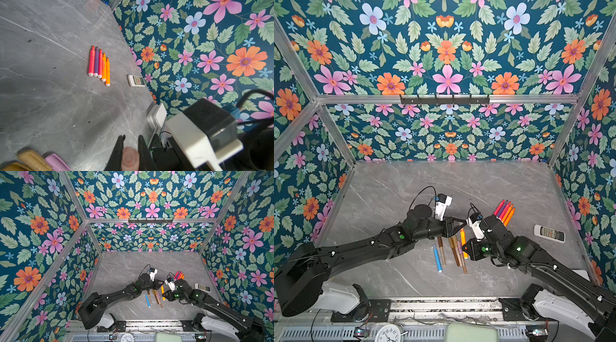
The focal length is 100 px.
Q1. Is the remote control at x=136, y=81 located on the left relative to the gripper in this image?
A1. No

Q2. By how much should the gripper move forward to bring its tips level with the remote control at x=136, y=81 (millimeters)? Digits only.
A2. 394

